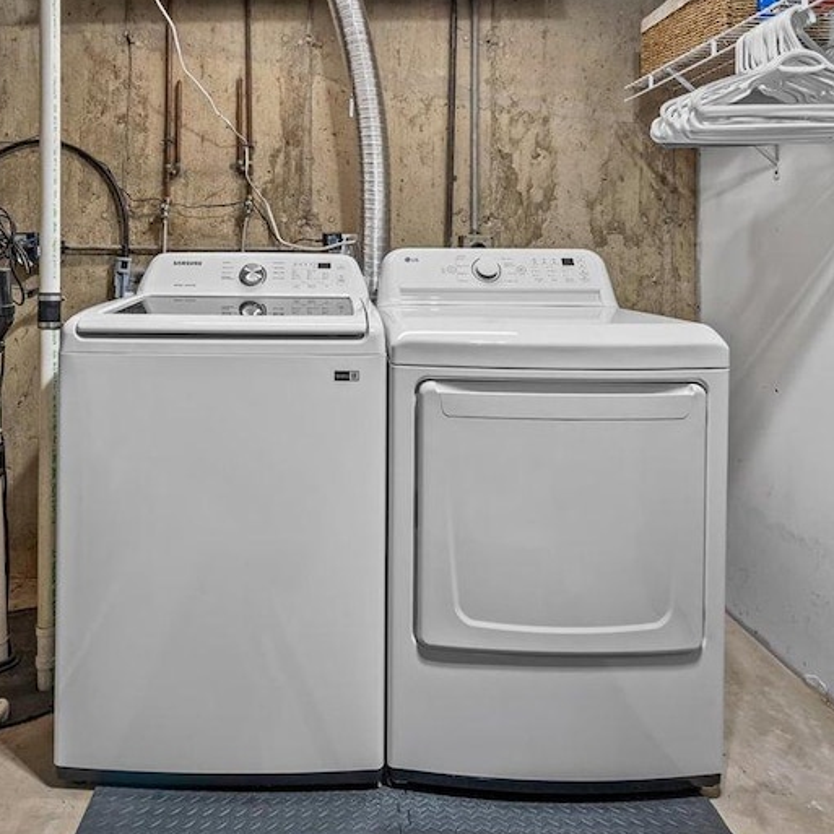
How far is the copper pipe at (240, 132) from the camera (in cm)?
254.5
